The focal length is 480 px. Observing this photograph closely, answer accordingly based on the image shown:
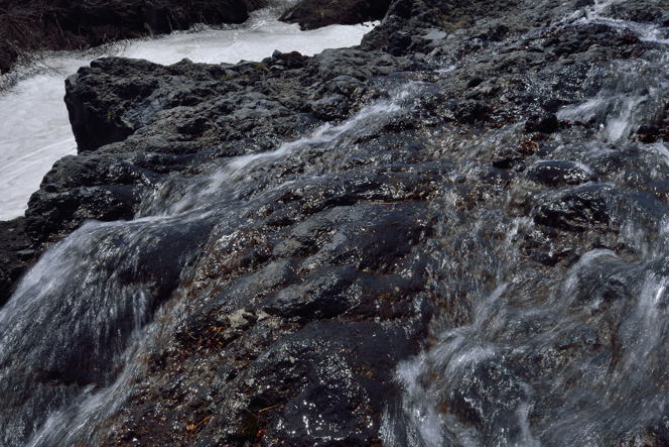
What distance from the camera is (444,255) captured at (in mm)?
3764

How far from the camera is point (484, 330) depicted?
326 cm

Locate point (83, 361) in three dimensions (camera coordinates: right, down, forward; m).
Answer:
(-1.82, 0.99, 3.50)

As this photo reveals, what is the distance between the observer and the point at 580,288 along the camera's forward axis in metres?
3.37

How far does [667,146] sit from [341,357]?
13.5ft

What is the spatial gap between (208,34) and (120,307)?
13.0 metres

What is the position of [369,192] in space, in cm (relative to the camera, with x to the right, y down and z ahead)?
(32, -30, 443)

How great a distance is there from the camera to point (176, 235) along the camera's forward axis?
13.9 feet

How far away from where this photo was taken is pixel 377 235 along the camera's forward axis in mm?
3847

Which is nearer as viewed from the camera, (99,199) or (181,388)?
(181,388)

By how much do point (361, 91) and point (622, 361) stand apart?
4.86m

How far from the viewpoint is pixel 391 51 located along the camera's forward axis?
10618mm

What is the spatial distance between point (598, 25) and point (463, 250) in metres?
6.14

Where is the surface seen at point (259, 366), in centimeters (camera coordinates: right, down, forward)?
(-47, 87, 303)

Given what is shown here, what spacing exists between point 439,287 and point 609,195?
69.2 inches

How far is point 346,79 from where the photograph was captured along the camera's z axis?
7.04 meters

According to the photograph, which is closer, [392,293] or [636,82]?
[392,293]

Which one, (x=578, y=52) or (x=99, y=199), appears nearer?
(x=99, y=199)

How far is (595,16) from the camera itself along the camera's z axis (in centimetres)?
966

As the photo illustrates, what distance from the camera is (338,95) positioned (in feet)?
21.9

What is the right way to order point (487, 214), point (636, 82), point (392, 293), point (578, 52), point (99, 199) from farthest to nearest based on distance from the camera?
1. point (578, 52)
2. point (636, 82)
3. point (99, 199)
4. point (487, 214)
5. point (392, 293)

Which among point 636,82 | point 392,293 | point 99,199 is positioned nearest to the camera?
point 392,293

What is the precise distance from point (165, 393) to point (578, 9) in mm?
11635
